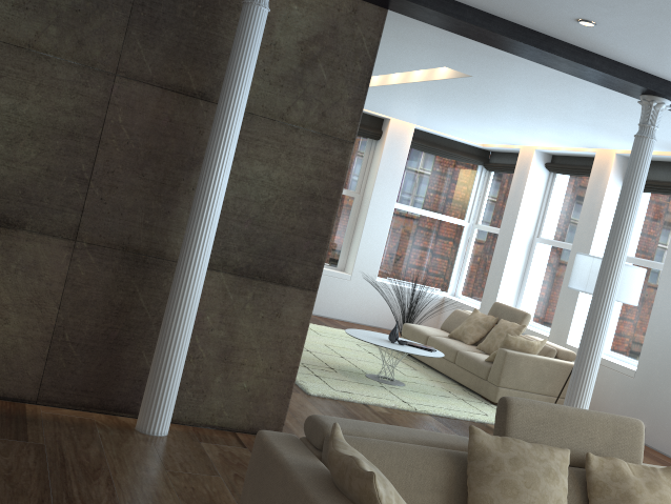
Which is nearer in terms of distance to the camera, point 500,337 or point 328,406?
point 328,406

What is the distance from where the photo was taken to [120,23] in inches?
219

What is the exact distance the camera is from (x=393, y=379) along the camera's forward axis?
9.25 meters

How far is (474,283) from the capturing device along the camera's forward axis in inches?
549

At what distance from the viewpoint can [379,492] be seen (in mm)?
3094

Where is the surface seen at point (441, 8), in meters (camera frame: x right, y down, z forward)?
(0.65, -1.50, 5.74)

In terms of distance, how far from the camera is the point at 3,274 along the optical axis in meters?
5.54

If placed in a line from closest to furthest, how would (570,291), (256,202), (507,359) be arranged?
(256,202), (507,359), (570,291)

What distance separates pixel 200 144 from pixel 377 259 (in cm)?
797

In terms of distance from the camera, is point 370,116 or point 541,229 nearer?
point 541,229

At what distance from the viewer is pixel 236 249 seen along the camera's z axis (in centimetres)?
596

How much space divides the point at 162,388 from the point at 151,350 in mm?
350

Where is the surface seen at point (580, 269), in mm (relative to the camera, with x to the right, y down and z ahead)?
(2353, 172, 8823)

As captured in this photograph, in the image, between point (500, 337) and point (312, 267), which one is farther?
point (500, 337)

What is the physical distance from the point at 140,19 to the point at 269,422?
265 cm

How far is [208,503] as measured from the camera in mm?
4665

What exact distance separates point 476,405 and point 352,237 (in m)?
5.13

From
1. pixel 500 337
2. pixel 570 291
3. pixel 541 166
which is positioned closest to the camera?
pixel 500 337

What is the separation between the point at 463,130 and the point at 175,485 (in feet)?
28.2

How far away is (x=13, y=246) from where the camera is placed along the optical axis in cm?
554

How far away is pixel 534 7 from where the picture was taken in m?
5.43

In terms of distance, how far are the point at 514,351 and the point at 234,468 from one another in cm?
473

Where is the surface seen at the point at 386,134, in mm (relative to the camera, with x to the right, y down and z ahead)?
(739, -1698, 13435)
